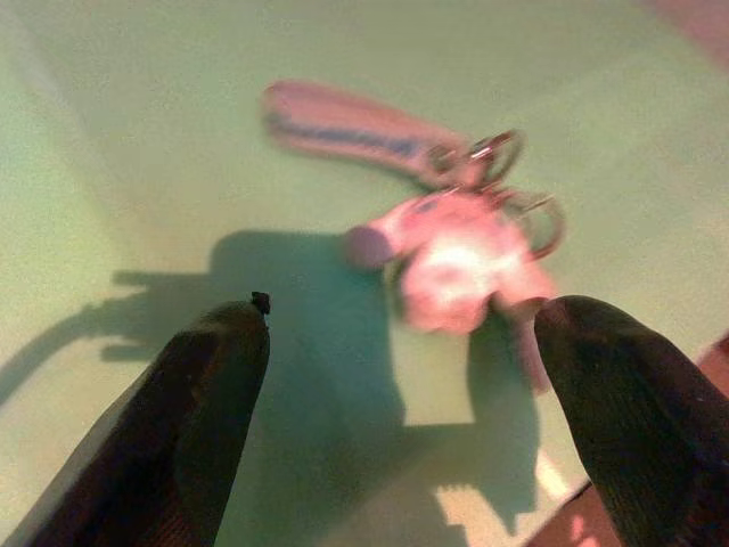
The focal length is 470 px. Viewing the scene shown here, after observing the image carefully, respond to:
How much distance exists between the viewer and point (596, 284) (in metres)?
0.139

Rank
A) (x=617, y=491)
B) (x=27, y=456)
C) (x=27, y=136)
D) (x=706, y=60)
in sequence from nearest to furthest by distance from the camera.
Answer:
(x=617, y=491) < (x=27, y=456) < (x=27, y=136) < (x=706, y=60)

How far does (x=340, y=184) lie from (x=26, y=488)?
0.340 ft

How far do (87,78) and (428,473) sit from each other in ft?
0.491

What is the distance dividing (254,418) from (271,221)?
0.054 m

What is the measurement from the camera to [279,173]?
0.445 ft

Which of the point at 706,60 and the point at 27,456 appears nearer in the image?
the point at 27,456

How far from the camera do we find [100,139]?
132 mm

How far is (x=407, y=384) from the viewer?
11.8 cm

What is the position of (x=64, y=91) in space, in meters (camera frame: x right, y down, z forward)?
(-0.091, -0.054, 0.137)

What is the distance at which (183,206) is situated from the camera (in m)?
0.128

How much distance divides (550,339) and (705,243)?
101 millimetres

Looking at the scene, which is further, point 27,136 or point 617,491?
point 27,136

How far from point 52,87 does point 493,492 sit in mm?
167

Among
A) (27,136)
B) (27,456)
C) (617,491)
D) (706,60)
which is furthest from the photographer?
(706,60)

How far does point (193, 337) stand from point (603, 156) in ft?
0.489

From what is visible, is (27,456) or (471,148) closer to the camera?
(27,456)

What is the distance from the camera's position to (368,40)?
162 mm

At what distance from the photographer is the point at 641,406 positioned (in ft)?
0.227

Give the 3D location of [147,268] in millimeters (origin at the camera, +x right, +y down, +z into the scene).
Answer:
(-58, -1, 121)

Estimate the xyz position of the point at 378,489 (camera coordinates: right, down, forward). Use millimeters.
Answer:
(2, 50, 107)

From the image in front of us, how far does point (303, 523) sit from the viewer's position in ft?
0.327

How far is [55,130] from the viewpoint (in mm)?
132
